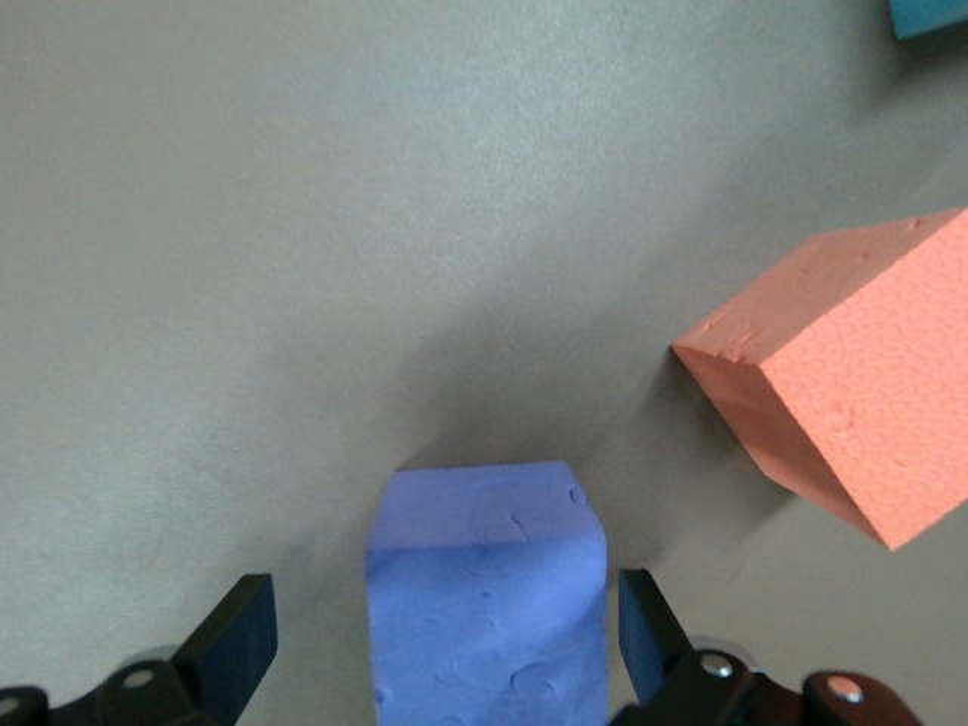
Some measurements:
When the orange block at <849, 392> is moved to the purple block at <487, 598>, is the motion up or down in the image? Down.
gripper close to the purple block at <487, 598>: should it move right or left to back off? Left.
Spatially speaking, is the gripper on the right-hand side of the orange block at <849, 392>? Answer yes or no. No.
